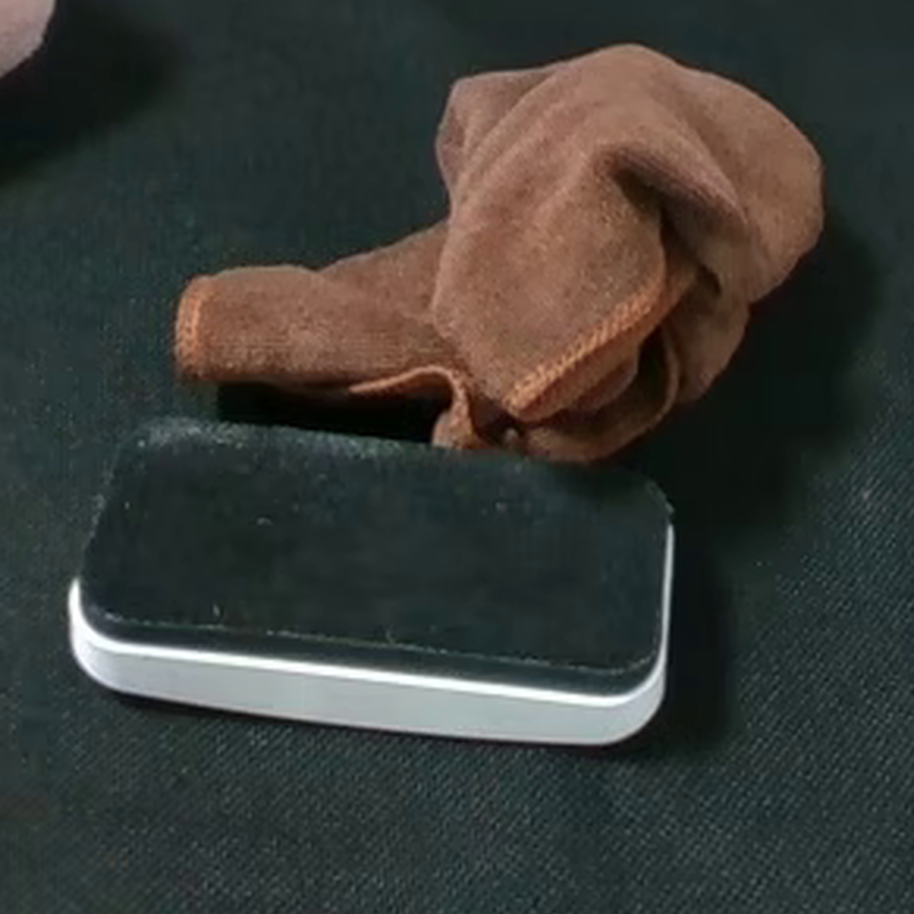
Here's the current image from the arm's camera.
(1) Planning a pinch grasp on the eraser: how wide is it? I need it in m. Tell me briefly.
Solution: 0.063 m, roughly.
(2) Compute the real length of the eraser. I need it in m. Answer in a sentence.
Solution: It's 0.125 m long.
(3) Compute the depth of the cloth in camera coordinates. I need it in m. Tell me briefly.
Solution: 0.414 m, roughly.
